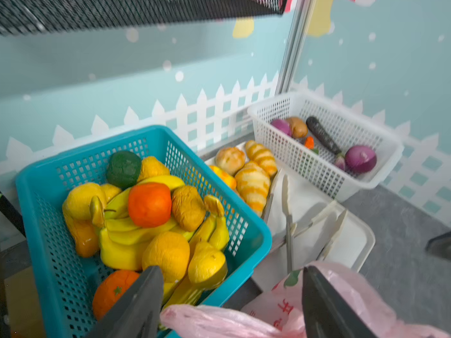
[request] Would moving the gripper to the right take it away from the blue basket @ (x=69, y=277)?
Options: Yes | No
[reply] Yes
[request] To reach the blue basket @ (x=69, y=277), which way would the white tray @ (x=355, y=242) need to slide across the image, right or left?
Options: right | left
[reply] left
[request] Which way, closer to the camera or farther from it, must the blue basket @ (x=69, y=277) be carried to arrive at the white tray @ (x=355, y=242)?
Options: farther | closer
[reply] farther
